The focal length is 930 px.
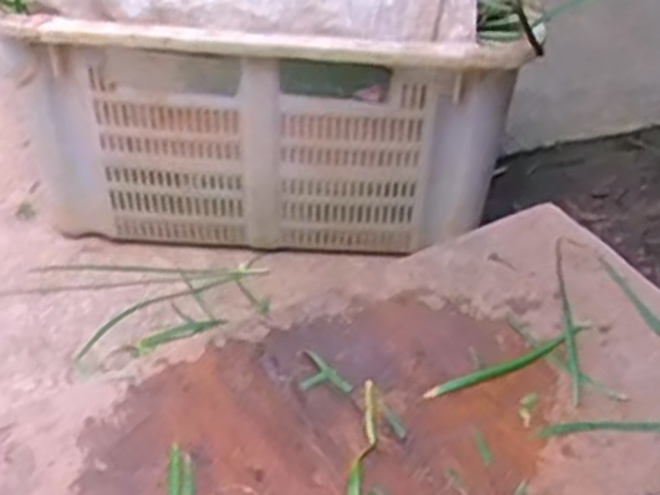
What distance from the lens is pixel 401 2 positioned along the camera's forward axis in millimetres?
1019

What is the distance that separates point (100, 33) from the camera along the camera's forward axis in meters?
1.025

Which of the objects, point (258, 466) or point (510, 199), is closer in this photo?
point (258, 466)

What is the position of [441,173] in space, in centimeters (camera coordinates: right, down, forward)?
(14.3, -9.6, 118.8)

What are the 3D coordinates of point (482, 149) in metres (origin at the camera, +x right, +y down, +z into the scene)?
(0.193, -0.124, 1.167)

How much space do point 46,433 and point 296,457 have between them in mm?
189

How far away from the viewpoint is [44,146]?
117.6 cm

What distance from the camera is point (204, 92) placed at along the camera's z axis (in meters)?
1.082

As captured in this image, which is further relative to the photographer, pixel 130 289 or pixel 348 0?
pixel 130 289

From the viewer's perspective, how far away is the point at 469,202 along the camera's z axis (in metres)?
1.243

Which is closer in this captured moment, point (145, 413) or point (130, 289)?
point (145, 413)

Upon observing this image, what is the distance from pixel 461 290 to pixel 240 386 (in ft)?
0.735

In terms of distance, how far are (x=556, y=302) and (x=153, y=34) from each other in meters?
0.517

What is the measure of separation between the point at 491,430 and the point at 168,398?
10.09 inches

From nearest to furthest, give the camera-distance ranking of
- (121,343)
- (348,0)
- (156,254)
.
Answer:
1. (348,0)
2. (121,343)
3. (156,254)

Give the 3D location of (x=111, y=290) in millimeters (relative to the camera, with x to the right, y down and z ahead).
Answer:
(-281, 55, 1220)

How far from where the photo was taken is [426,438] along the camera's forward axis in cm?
72.5

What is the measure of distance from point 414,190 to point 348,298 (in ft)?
1.345

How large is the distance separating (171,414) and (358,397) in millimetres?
147

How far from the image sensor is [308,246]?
127.5cm

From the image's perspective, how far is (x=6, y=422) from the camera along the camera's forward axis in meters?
0.736

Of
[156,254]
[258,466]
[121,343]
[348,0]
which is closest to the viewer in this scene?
[258,466]

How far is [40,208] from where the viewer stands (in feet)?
4.297
